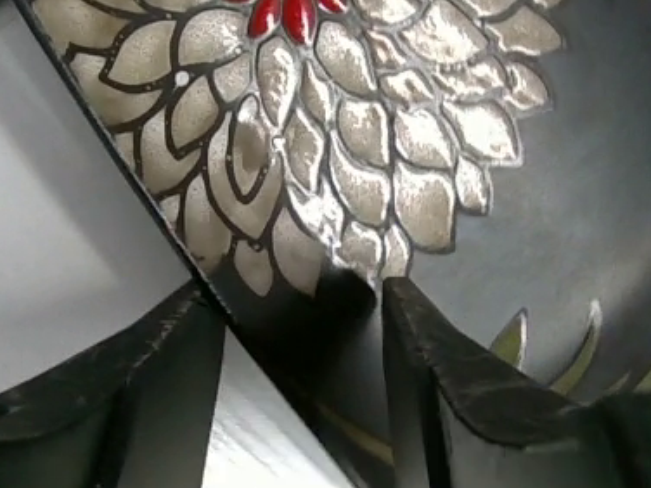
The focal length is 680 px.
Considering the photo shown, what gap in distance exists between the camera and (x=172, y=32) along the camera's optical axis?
4.91 inches

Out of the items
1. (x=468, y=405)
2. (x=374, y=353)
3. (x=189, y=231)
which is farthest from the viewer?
(x=374, y=353)

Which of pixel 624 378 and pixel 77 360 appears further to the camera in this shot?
pixel 624 378

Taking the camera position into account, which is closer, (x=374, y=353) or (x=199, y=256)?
(x=199, y=256)

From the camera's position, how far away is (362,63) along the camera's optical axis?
0.14 meters

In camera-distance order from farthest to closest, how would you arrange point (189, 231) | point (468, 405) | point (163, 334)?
1. point (189, 231)
2. point (163, 334)
3. point (468, 405)

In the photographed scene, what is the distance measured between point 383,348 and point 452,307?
0.02 meters

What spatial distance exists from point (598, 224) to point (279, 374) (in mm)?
86

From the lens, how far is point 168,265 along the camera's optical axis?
0.15 metres

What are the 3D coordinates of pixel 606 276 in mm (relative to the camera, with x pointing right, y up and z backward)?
(70, -8, -169)

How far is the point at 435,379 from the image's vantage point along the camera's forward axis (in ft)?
0.29

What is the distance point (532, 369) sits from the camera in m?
0.17

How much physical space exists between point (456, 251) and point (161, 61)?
0.252ft

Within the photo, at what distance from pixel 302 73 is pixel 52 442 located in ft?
0.30

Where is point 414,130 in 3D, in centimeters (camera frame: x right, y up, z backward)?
(1.9, 2.5, -14.8)

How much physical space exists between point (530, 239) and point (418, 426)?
0.07 m

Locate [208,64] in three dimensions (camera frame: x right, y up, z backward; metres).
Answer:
(-0.022, 0.034, -0.128)

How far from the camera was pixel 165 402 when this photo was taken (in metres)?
0.11

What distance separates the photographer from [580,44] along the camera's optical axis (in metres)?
0.16

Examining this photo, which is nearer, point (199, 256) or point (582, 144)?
point (199, 256)

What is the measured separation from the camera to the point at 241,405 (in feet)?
0.53

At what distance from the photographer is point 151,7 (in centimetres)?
12.3
